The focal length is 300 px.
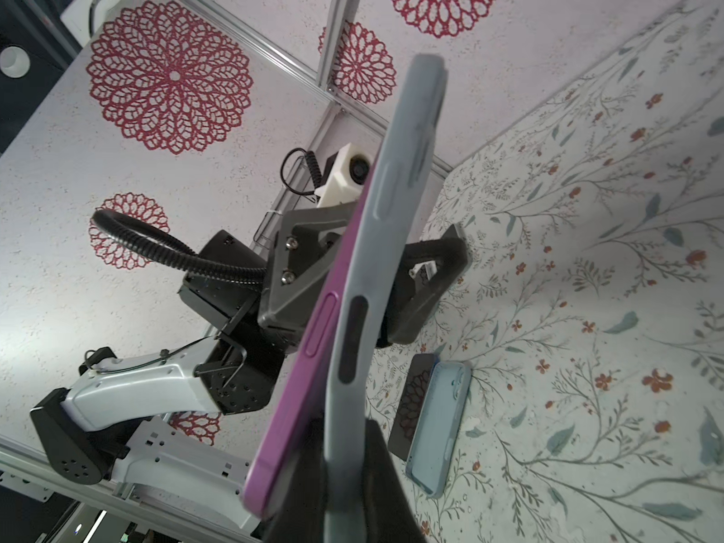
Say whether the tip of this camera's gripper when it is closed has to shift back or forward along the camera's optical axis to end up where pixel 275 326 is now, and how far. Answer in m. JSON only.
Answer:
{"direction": "forward", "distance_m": 0.070}

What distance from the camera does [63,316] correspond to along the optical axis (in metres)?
0.639

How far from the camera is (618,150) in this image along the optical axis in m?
0.357

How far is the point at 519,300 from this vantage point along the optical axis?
0.386 m

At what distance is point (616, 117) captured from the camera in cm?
38.4

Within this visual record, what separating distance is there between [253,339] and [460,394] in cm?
26.6

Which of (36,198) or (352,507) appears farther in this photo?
(36,198)

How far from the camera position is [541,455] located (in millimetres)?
276

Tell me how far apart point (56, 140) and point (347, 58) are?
0.705 metres

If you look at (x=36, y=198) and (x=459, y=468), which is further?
(x=36, y=198)

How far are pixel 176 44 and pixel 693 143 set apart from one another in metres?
1.006

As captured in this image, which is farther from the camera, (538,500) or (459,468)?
(459,468)

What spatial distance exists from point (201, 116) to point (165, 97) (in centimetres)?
9.4

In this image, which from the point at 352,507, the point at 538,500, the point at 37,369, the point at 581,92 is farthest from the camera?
the point at 37,369

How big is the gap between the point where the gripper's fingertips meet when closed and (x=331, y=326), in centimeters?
3.6

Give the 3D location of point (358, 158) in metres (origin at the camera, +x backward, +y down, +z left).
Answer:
(-0.241, -0.085, 0.003)

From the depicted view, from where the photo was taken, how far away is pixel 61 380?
24.82 inches

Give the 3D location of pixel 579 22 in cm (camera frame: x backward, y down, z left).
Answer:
(-47.4, -35.8, -33.1)

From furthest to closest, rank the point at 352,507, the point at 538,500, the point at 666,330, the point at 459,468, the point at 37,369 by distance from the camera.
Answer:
the point at 37,369, the point at 459,468, the point at 538,500, the point at 666,330, the point at 352,507

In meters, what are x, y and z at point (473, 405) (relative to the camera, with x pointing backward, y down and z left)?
(-0.375, 0.150, -0.132)

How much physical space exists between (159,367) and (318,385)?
0.296 m

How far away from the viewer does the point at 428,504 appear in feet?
1.200

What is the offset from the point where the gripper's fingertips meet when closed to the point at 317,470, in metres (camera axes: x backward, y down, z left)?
(0.024, -0.005, 0.004)

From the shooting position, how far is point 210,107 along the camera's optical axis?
2.484ft

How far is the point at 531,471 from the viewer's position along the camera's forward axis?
10.95 inches

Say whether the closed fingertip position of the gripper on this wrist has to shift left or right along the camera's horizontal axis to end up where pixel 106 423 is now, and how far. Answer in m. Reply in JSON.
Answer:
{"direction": "left", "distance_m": 0.276}

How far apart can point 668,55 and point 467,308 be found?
35.7 centimetres
